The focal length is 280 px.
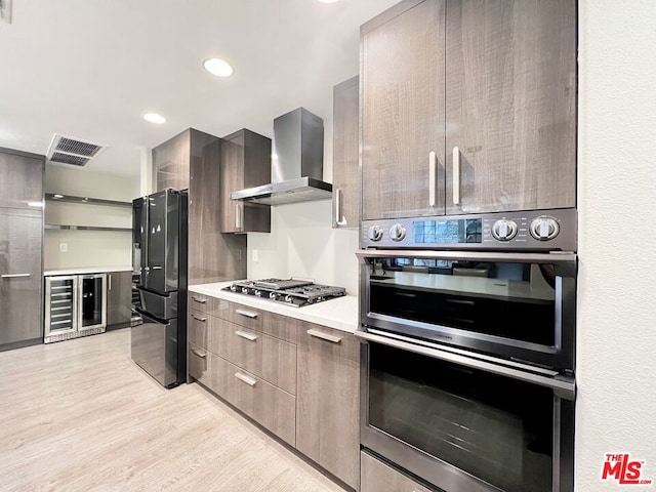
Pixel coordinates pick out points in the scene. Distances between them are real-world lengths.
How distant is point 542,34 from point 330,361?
1.54 metres

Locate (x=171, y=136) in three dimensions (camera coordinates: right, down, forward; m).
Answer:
(-1.59, -1.11, 2.81)

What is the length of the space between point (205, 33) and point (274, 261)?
6.08 ft

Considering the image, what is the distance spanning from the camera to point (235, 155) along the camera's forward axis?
8.83ft

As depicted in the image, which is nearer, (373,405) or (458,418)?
(458,418)

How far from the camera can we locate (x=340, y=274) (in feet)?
7.49

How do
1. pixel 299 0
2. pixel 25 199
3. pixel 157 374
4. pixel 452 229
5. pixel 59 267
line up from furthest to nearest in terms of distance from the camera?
pixel 59 267, pixel 25 199, pixel 157 374, pixel 299 0, pixel 452 229

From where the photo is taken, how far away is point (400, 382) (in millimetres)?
1193

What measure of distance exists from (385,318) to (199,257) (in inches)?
81.4

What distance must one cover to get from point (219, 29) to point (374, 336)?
1.70 meters

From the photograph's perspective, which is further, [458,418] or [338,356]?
[338,356]

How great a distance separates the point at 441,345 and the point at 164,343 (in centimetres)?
244

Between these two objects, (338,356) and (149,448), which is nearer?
(338,356)

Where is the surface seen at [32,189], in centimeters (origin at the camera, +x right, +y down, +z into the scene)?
(-359, -69, 336)

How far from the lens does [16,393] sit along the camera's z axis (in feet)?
7.75

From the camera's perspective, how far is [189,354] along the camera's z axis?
2564 mm

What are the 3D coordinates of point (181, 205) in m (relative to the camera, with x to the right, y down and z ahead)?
(-1.34, -0.37, 2.53)

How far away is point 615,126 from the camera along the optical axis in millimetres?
748

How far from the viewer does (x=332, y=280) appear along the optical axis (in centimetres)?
234

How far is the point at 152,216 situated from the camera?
2.66m

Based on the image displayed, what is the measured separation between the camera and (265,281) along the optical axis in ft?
8.05

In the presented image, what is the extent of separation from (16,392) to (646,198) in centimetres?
411

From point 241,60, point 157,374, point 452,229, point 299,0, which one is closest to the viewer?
point 452,229
